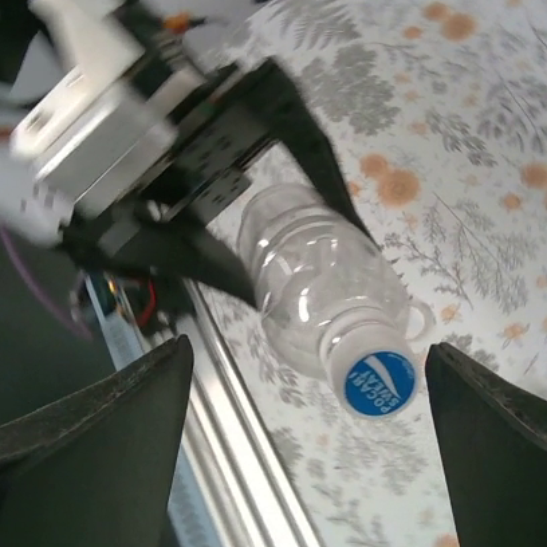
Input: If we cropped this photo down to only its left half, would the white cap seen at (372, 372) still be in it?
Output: no
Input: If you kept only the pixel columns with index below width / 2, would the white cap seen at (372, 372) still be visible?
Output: no
